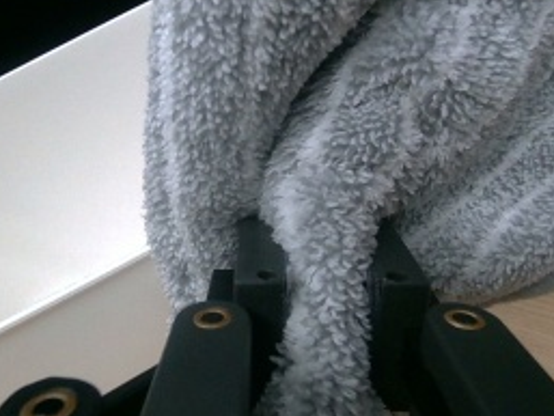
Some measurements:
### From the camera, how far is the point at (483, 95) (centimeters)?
approx. 8.9 centimeters

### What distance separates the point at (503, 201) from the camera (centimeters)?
approx. 9.8 centimeters

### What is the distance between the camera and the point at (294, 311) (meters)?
approx. 0.079 meters

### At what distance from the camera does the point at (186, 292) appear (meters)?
approx. 0.099 meters

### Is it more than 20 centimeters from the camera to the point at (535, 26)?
no

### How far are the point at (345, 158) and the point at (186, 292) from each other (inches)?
approx. 1.7 inches

